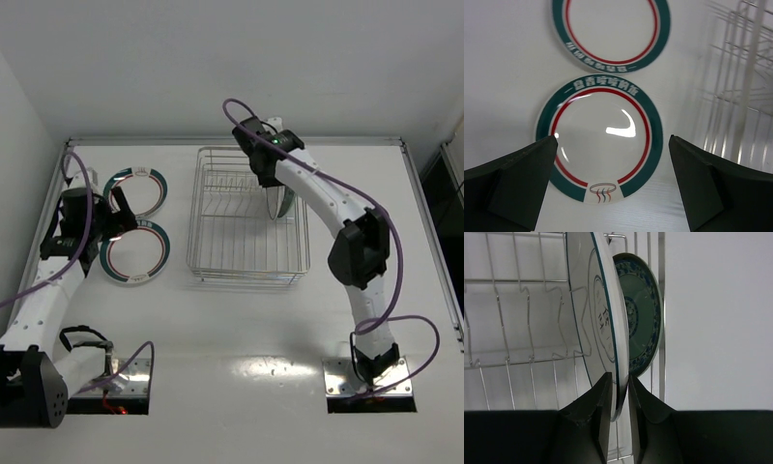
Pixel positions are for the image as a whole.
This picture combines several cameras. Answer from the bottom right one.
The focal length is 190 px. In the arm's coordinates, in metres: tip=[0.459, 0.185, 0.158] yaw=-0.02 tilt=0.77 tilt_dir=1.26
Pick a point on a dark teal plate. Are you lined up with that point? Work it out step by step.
Dark teal plate: pixel (642, 313)
Spot straight below the gripper: (618, 377)
Offset right in the image ≈ 0.037 m
Offset up in the image ≈ 0.053 m
Image right, in the arm's axes = (cos(yaw), sin(yaw)) = (cos(-0.02), sin(-0.02)) = (1.000, -0.020)
Image up, in the arm's axes = (-sin(yaw), cos(yaw)) = (0.020, 1.000)
Move = offset right × image right + offset up × image up = 0.037 × (1.000, -0.020) + 0.053 × (0.020, 1.000) = (0.038, 0.052) m
Goal = tip + move = (0.459, 0.185) + (0.038, 0.052) = (0.497, 0.237) m
Length of the move = √(0.038² + 0.052²) = 0.064 m
Lined up (within 0.02 m)? 0.064 ≥ 0.02, so no
